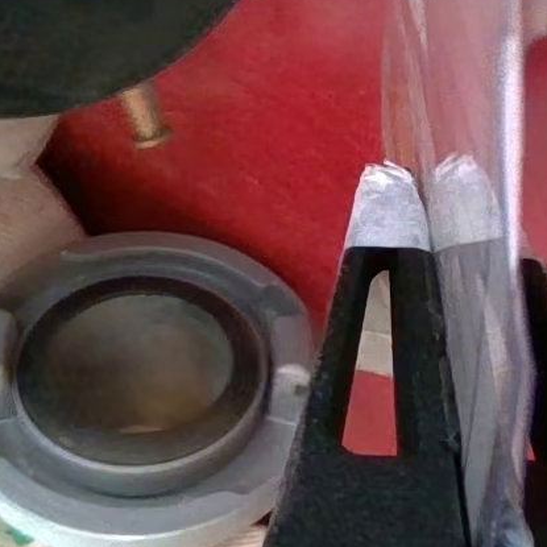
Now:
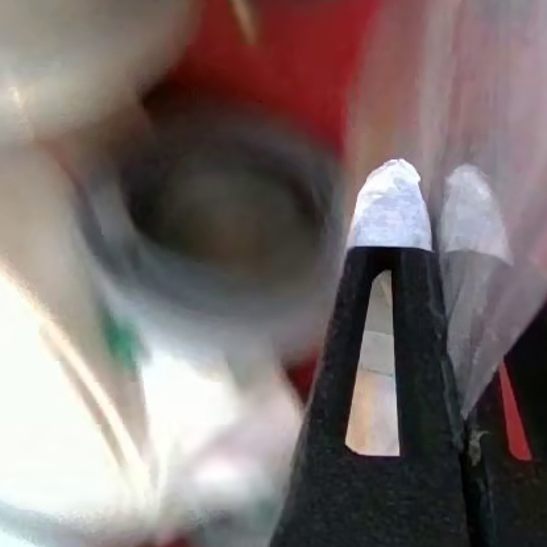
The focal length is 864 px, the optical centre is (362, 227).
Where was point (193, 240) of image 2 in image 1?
[87, 409]
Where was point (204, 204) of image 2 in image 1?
[111, 360]
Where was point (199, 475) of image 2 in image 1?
out of view
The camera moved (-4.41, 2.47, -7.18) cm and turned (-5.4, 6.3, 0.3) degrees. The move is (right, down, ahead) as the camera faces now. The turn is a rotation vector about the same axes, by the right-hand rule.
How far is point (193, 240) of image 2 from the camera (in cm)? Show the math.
In image 1: (87, 409)
Lens distortion: small
Without the rotation = (87, 409) rotated by (5.4, -6.3, -0.3) degrees = (-16, 333)
Parallax in x = -16 − 193 = -209 px
Pixels from centre = -16 − 362 = -378 px
Depth = (focal length × move right − pixels from centre × move ahead) ÷ parallax = (864 × (-4.41) − (-378) × (-7.18)) ÷ (-209) = (-3810.24 − 2714.04) ÷ (-209) = -6524.28 ÷ (-209) = 31.2 cm
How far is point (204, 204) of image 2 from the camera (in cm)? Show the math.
In image 1: (111, 360)
Lens distortion: small
Without the rotation = (111, 360) rotated by (5.4, -6.3, -0.3) degrees = (8, 283)
Parallax in x = 8 − 204 = -196 px
Pixels from centre = 8 − 362 = -354 px
Depth = (focal length × move right − pixels from centre × move ahead) ÷ parallax = (864 × (-4.41) − (-354) × (-7.18)) ÷ (-196) = (-3810.24 − 2541.72) ÷ (-196) = -6351.96 ÷ (-196) = 32.4 cm
